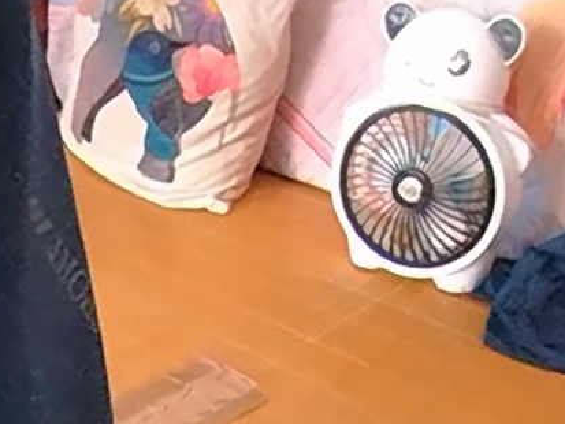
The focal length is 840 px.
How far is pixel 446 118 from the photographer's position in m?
0.90

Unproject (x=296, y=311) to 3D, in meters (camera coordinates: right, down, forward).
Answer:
(0.015, 0.110, 0.927)

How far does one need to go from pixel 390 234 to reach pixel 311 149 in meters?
0.27

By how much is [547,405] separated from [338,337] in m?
0.22

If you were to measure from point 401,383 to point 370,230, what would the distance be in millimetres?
265

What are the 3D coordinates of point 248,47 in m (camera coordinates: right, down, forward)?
(-0.043, -0.213, 1.101)

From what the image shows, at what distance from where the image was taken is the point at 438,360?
826 millimetres

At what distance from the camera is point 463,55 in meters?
0.86

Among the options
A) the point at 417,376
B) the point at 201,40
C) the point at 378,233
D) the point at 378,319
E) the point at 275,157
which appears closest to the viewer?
the point at 417,376

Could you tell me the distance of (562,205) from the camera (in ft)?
3.19

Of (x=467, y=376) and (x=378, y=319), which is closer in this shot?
(x=467, y=376)

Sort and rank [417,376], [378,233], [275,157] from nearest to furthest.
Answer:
1. [417,376]
2. [378,233]
3. [275,157]

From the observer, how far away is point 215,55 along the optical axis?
3.638 feet

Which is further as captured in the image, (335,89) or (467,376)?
(335,89)

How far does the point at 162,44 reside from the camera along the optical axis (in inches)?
45.39

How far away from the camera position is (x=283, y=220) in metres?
1.16

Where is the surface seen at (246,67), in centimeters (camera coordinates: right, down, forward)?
(-4.6, -19.0, 111.9)

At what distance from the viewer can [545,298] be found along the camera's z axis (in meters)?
0.87

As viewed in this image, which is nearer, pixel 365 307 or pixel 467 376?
pixel 467 376

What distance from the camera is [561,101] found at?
0.93 meters

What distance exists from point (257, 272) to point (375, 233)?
0.489 ft

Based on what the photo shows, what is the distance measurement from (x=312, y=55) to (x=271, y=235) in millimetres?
263

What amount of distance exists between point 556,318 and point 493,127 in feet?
0.70
